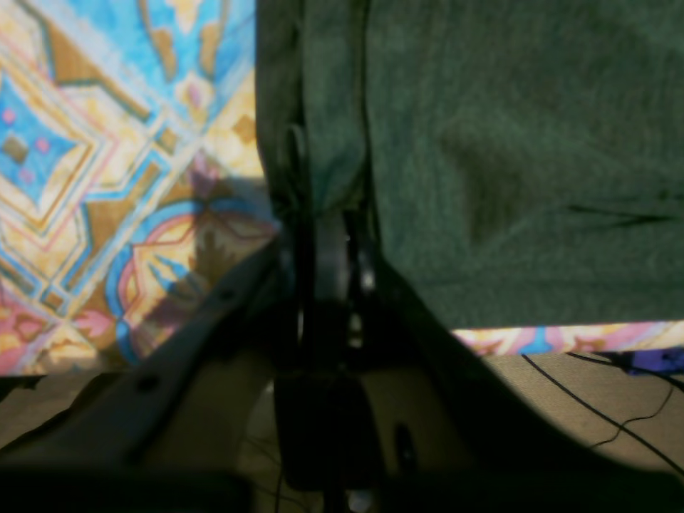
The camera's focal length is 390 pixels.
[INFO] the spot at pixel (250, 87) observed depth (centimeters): 12.2
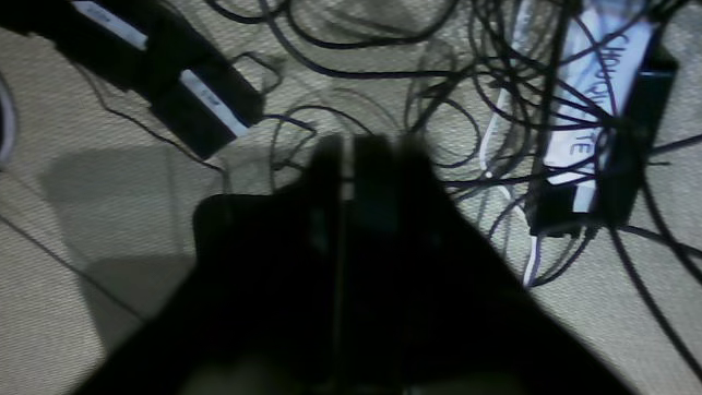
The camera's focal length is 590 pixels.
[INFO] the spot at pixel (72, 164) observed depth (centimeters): 94.6
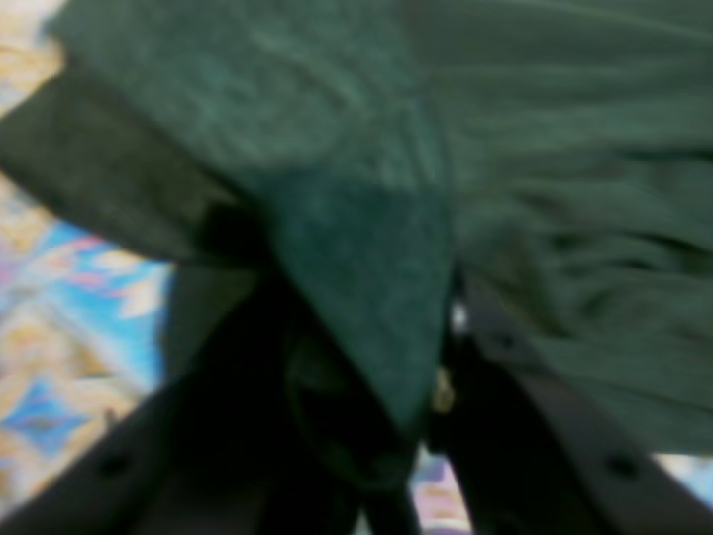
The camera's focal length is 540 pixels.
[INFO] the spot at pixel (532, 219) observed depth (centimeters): 17.1
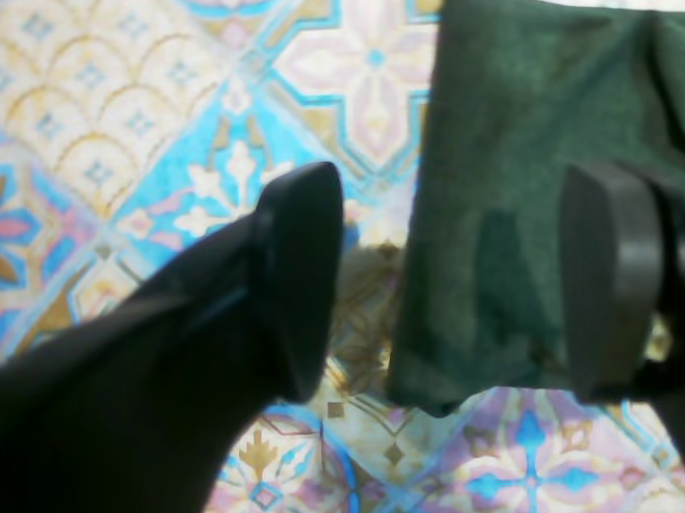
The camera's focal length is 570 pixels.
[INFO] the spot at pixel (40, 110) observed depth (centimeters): 28.4
